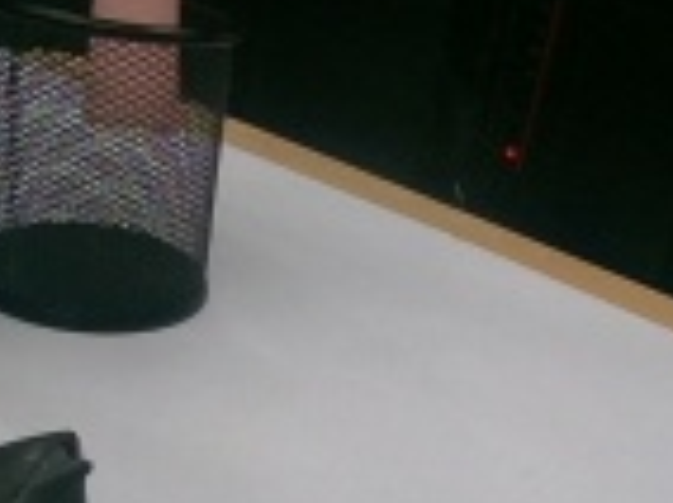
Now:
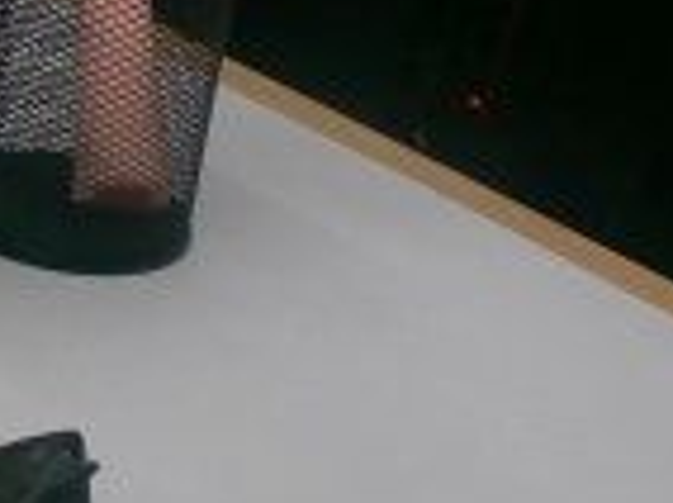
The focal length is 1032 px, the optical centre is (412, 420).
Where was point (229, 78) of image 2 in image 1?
[253, 144]
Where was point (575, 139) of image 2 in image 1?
[612, 182]
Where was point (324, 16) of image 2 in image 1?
[355, 82]
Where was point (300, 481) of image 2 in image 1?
out of view
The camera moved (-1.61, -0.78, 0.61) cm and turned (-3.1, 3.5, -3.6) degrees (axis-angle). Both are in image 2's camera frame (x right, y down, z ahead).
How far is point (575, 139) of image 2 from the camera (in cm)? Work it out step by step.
In image 1: (612, 182)
Lens distortion: small
With the camera's turn undone = (612, 182) rotated by (3.1, -3.5, 3.6) degrees = (566, 136)
Shift in x = 566 - 575 = -9 px, too small to triangulate
Estimated depth ~ 177.3 cm
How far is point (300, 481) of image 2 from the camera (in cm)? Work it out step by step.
In image 1: out of view, so can't triangulate
Estimated depth ~ 27.1 cm
